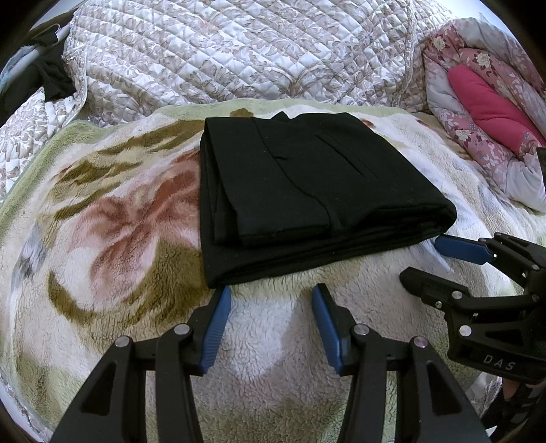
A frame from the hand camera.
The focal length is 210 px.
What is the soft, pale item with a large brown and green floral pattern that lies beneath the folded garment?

It is a floral blanket spread over the bed.

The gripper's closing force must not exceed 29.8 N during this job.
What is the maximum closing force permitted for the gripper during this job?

The maximum permitted closing force is 29.8 N.

Check which of the spot at (243, 69) and the spot at (307, 190) is farther from the camera.

The spot at (243, 69).

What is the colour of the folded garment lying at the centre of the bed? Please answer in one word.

Black

So how far is the spot at (243, 69) from the spot at (420, 107) in m? No need to be exact.

0.48 m.

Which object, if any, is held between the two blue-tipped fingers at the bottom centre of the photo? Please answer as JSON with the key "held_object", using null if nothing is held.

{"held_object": null}

How far is it from the spot at (307, 190) over to the spot at (102, 222) in m? No need to be exact.

0.20 m.

